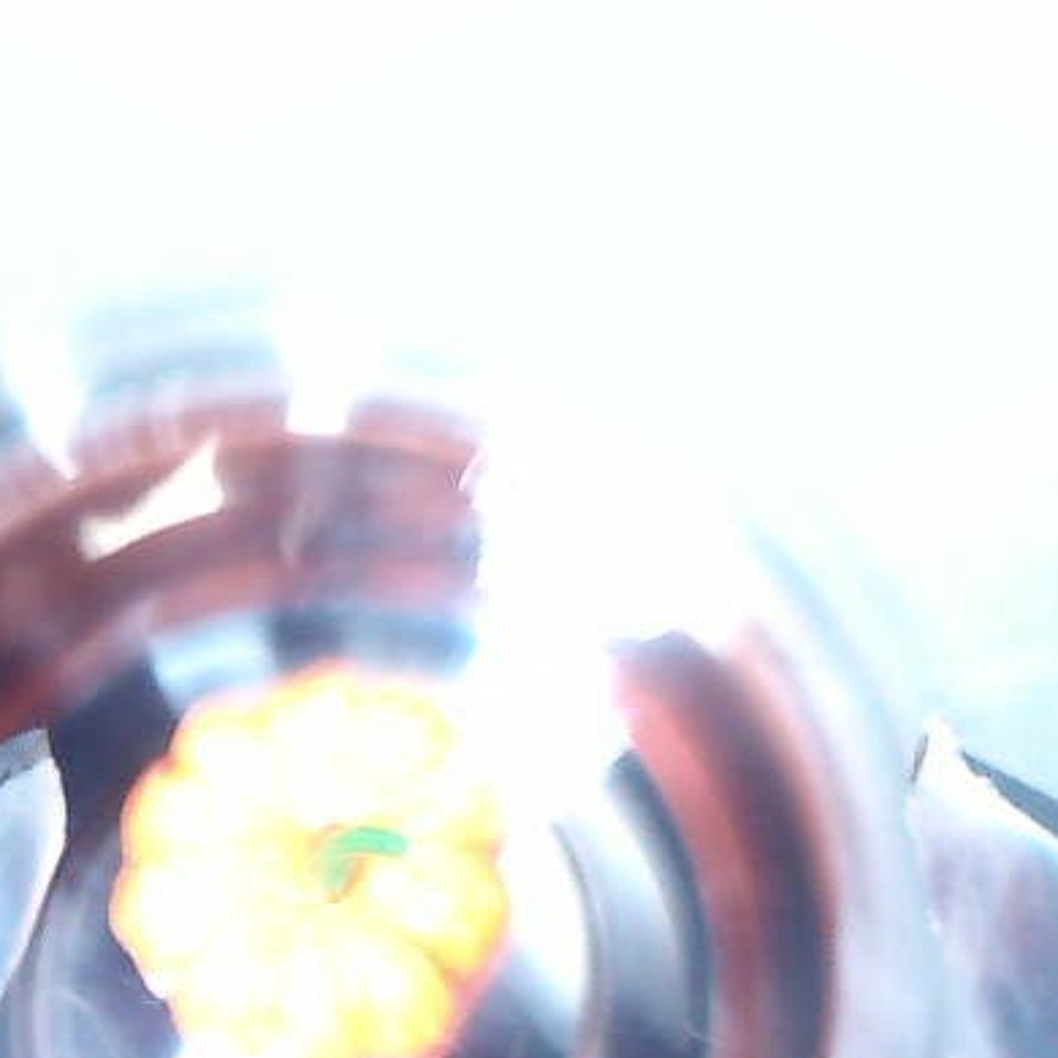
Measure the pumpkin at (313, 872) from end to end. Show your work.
Physical span: about 7.9 cm
Opposite edges: (240, 1049), (395, 679)
Span in pixels = sqrt((395 - 240)^2 + (1049 - 679)^2) = 401 px
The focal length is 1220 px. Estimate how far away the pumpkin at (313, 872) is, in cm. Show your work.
Distance from the camera = focal length * physical span / span in pixels = 1220 * 7.9 / 401 = 24.0 cm
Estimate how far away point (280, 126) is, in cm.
43.9
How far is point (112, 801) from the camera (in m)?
0.292
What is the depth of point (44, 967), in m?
0.293
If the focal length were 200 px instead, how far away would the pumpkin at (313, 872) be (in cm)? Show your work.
Distance from the camera = focal length * physical span / span in pixels = 200 * 7.9 / 401 = 3.9 cm
